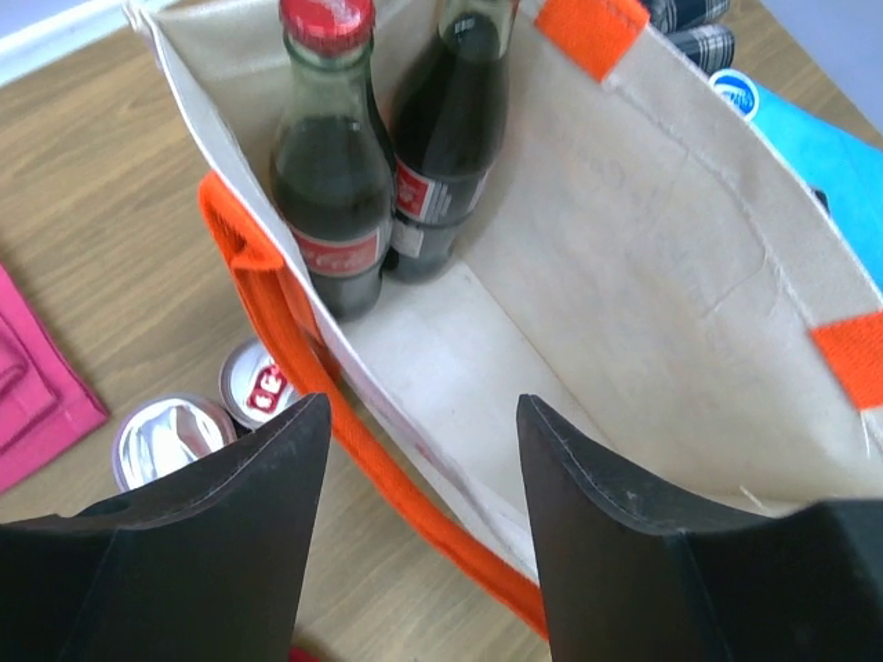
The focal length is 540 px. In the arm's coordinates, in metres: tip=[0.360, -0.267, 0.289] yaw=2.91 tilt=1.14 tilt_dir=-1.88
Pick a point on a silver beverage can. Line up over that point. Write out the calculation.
Silver beverage can: at (175, 428)
Where the gripper would land: (385, 443)
Error right in the picture ~ -0.098 m
Error up in the picture ~ 0.004 m
Picture right, in the arm's axes = (cos(yaw), sin(yaw)) = (cos(2.91), sin(2.91)) = (-0.973, 0.230)
Picture up, in the arm's axes = (-sin(yaw), cos(yaw)) = (-0.230, -0.973)
Move = error right * picture right + error up * picture up = -0.098 * (-0.973, 0.230) + 0.004 * (-0.230, -0.973) = (0.094, -0.026) m
New position = tip + move = (0.360, -0.267) + (0.094, -0.026) = (0.454, -0.293) m
Length of the move = sqrt(0.094**2 + (-0.026)**2) = 0.098 m
Lined up before the move (within 0.02 m)? 0.098 >= 0.02, so no
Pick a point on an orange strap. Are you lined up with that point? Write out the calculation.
Orange strap: at (255, 265)
Where the gripper would land: (385, 443)
Error right in the picture ~ -0.050 m
Error up in the picture ~ 0.045 m
Picture right, in the arm's axes = (cos(yaw), sin(yaw)) = (cos(2.91), sin(2.91)) = (-0.973, 0.230)
Picture up, in the arm's axes = (-sin(yaw), cos(yaw)) = (-0.230, -0.973)
Move = error right * picture right + error up * picture up = -0.050 * (-0.973, 0.230) + 0.045 * (-0.230, -0.973) = (0.038, -0.055) m
New position = tip + move = (0.360, -0.267) + (0.038, -0.055) = (0.398, -0.322) m
Length of the move = sqrt(0.038**2 + (-0.055)**2) = 0.067 m
Lined up (within 0.02 m)? 0.067 >= 0.02, so no
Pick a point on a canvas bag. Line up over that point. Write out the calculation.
Canvas bag: at (649, 276)
Where the gripper would land: (385, 443)
Error right in the picture ~ 0.140 m
Error up in the picture ~ 0.089 m
Picture right, in the arm's axes = (cos(yaw), sin(yaw)) = (cos(2.91), sin(2.91)) = (-0.973, 0.230)
Picture up, in the arm's axes = (-sin(yaw), cos(yaw)) = (-0.230, -0.973)
Move = error right * picture right + error up * picture up = 0.140 * (-0.973, 0.230) + 0.089 * (-0.230, -0.973) = (-0.157, -0.054) m
New position = tip + move = (0.360, -0.267) + (-0.157, -0.054) = (0.203, -0.321) m
Length of the move = sqrt((-0.157)**2 + (-0.054)**2) = 0.166 m
Lined up before the move (within 0.02 m)? 0.166 >= 0.02, so no
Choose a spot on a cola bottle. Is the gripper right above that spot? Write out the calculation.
Cola bottle: at (333, 185)
Where the gripper would land: (385, 443)
Error right in the picture ~ -0.030 m
Error up in the picture ~ 0.099 m
Picture right, in the arm's axes = (cos(yaw), sin(yaw)) = (cos(2.91), sin(2.91)) = (-0.973, 0.230)
Picture up, in the arm's axes = (-sin(yaw), cos(yaw)) = (-0.230, -0.973)
Move = error right * picture right + error up * picture up = -0.030 * (-0.973, 0.230) + 0.099 * (-0.230, -0.973) = (0.006, -0.103) m
New position = tip + move = (0.360, -0.267) + (0.006, -0.103) = (0.366, -0.370) m
Length of the move = sqrt(0.006**2 + (-0.103)**2) = 0.103 m
Lined up (within 0.02 m)? 0.103 >= 0.02, so no
